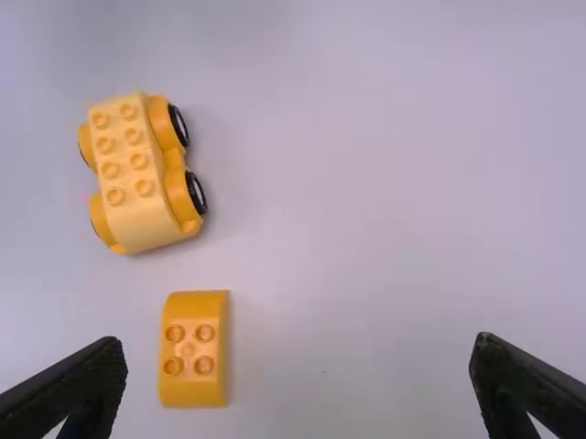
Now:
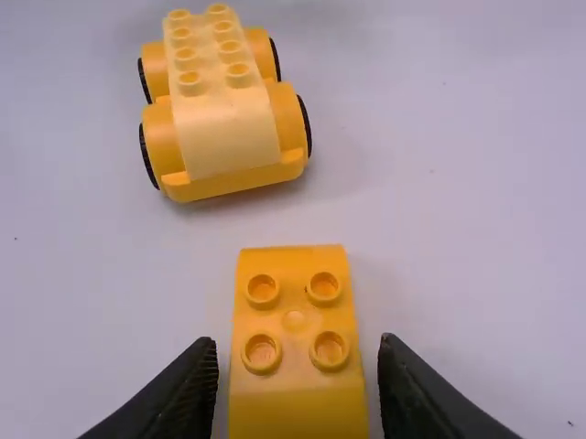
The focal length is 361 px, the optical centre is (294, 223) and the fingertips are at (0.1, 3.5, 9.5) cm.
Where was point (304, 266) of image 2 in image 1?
[196, 320]
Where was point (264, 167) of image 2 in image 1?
[171, 236]
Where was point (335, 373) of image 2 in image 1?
[205, 375]
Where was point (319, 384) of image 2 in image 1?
[197, 380]
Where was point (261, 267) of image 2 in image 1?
[174, 320]
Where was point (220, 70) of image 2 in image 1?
[131, 184]
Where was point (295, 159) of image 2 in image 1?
[192, 228]
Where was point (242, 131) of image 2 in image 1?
[150, 224]
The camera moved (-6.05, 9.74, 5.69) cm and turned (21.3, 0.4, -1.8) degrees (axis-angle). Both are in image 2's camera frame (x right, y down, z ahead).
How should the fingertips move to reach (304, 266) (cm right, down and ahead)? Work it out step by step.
Match in image 1: (196, 320)
Lens distortion: small
With the camera's turn undone = (196, 320) rotated by (-21.3, -0.4, 1.8) degrees = (168, 485)
Disparity in y = 485 - 266 = 219 px
Pixels from centre = 485 - 223 = 262 px
Depth = (focal length * move down - pixels from centre * move ahead) / disparity = (361 * 9.74 - 262 * 5.69) / 219 = (3516.14 - 1490.78) / 219 = 2025.36 / 219 = 9.2 cm
Right of the camera = (x - centre x) * depth / focal length = (304 - 294) * 9.2 / 361 = 0.3 cm
Down from the camera = (y - centre y) * depth / focal length = (266 - 223) * 9.2 / 361 = 1.1 cm
Offset = (right, down, depth) - fingertips = (0.3, 1.1, 9.2) - (0.1, 3.5, 9.5) = (0.2, -2.4, -0.3) cm
Between the fingers? no
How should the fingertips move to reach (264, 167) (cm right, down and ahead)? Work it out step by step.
Match in image 1: (171, 236)
Lens distortion: small
With the camera's turn undone = (171, 236) rotated by (-21.3, -0.4, 1.8) degrees = (155, 375)
Disparity in y = 375 - 167 = 208 px
Pixels from centre = 375 - 223 = 152 px
Depth = (focal length * move down - pixels from centre * move ahead) / disparity = (361 * 9.74 - 152 * 5.69) / 208 = (3516.14 - 864.88) / 208 = 2651.26 / 208 = 12.7 cm
Right of the camera = (x - centre x) * depth / focal length = (264 - 294) * 12.7 / 361 = -1.1 cm
Down from the camera = (y - centre y) * depth / focal length = (167 - 223) * 12.7 / 361 = -2.0 cm
Offset = (right, down, depth) - fingertips = (-1.1, -2.0, 12.7) - (0.1, 3.5, 9.5) = (-1.2, -5.5, 3.2) cm
Between the fingers? no
